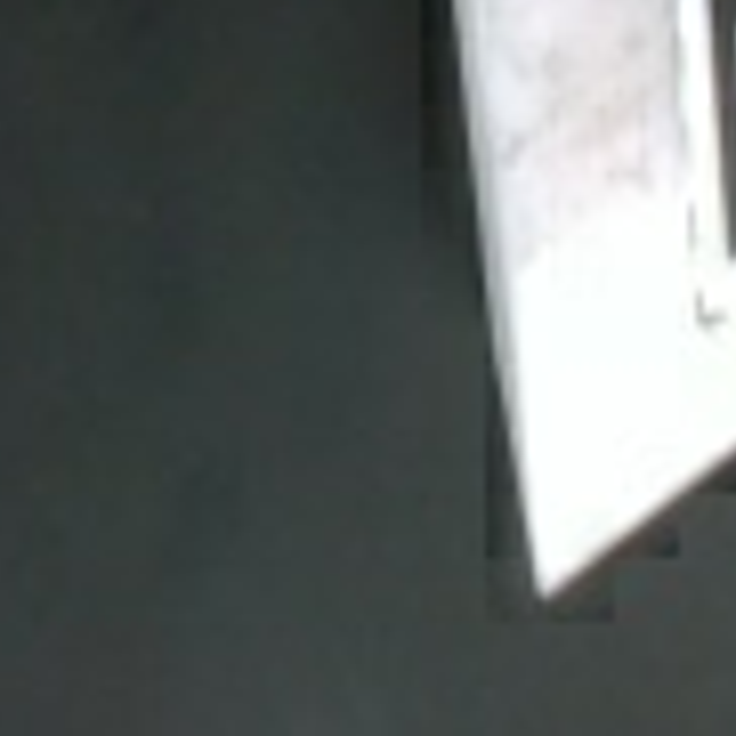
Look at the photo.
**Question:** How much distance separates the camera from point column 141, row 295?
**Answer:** Roughly 6.1 inches.

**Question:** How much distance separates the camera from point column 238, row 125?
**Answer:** It's 5.9 inches away.

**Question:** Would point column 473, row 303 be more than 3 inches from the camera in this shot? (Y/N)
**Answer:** Y

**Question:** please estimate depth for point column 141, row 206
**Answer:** Depth: 6.0 inches.

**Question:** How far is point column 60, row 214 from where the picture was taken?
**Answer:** Around 6.0 inches.

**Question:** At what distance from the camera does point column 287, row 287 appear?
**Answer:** The camera is 6.1 inches from point column 287, row 287.

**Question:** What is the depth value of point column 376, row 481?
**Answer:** Maybe 6.4 inches.

